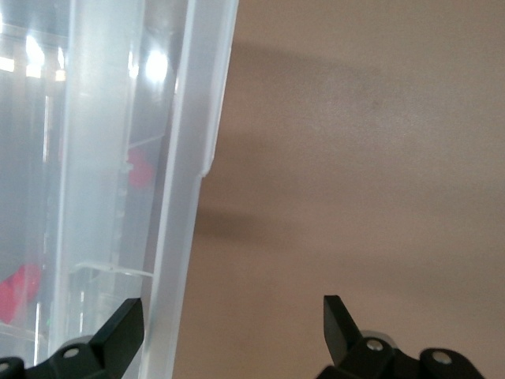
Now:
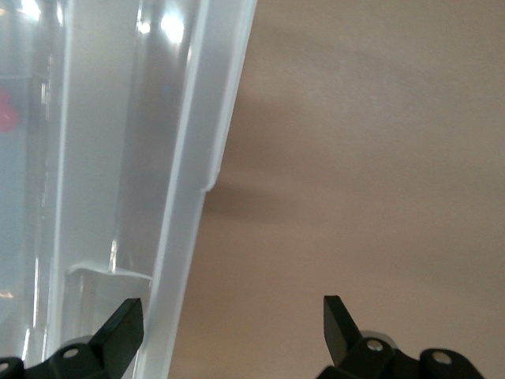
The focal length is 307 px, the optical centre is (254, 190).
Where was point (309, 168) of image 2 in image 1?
[431, 211]
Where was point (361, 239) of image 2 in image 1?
[483, 278]
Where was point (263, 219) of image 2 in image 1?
[384, 262]
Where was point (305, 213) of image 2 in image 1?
[427, 254]
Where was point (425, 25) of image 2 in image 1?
out of view
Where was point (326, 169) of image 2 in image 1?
[447, 211]
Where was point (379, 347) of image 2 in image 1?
on the gripper
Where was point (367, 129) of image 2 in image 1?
[488, 172]
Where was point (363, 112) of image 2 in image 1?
[484, 156]
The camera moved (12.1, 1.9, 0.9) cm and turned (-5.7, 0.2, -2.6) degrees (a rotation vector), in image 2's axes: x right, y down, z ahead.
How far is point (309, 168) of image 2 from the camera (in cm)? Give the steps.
In image 1: (431, 211)
Lens distortion: small
Without the rotation = (431, 211) rotated by (5.7, -0.2, 2.6) degrees = (429, 188)
Parallax in x = 429 − 309 = 120 px
Pixels from centre = 429 − 254 = 175 px
Depth = (focal length × move right − pixels from centre × move ahead) ÷ parallax = (307 × 12.1 − 175 × 0.9) ÷ 120 = (3714.7 − 157.5) ÷ 120 = 3557.2 ÷ 120 = 29.6 cm
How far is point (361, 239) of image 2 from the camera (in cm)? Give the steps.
In image 1: (483, 278)
Lens distortion: small
Without the rotation = (483, 278) rotated by (5.7, -0.2, 2.6) degrees = (472, 255)
Parallax in x = 472 − 361 = 111 px
Pixels from centre = 472 − 254 = 218 px
Depth = (focal length × move right − pixels from centre × move ahead) ÷ parallax = (307 × 12.1 − 218 × 0.9) ÷ 111 = (3714.7 − 196.2) ÷ 111 = 3518.5 ÷ 111 = 31.7 cm
